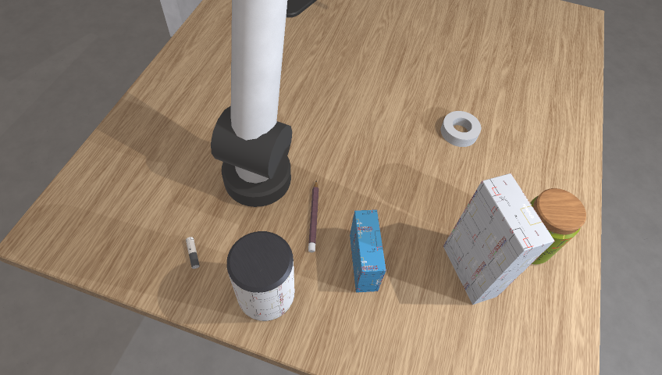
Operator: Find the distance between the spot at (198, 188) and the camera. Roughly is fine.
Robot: 68 cm.
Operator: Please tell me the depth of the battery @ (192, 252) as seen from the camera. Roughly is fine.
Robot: 62 cm.
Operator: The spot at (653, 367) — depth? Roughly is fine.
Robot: 130 cm.
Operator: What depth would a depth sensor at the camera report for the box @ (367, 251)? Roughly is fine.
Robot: 56 cm.
